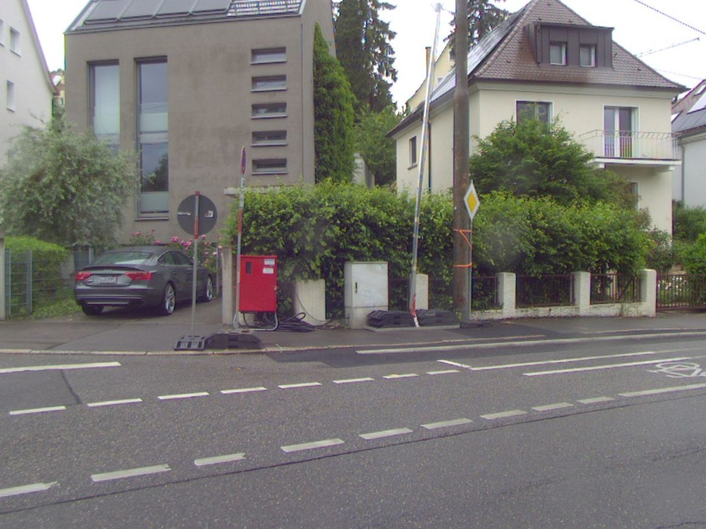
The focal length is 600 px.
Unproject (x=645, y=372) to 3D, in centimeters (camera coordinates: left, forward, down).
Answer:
(-368, 789, 131)

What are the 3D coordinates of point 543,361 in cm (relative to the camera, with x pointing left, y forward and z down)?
(-259, 847, 128)

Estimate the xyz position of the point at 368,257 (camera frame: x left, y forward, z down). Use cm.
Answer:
(-29, 1150, -13)

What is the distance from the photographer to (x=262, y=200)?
11.6 metres

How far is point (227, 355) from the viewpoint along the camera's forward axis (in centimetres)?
828

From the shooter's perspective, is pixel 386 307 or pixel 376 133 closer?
pixel 386 307

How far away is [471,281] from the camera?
1345 centimetres

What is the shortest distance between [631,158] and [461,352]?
18824mm

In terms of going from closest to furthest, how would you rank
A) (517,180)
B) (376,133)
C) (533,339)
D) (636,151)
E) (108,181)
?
(533,339) → (108,181) → (517,180) → (636,151) → (376,133)

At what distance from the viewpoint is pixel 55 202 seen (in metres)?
14.5

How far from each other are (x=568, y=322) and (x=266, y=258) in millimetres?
6373

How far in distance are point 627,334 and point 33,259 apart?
39.5 feet

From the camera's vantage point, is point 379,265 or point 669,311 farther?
point 669,311

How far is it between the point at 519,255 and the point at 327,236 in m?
4.89

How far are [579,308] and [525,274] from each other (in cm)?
148

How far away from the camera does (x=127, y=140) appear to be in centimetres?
1872

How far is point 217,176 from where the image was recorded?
1847 centimetres

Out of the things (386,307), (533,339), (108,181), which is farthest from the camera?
(108,181)

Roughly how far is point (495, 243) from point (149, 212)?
11.0m

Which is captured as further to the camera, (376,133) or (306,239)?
(376,133)

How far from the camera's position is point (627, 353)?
9382mm

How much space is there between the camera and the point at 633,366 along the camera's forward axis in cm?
832

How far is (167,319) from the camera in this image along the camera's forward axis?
11.1m
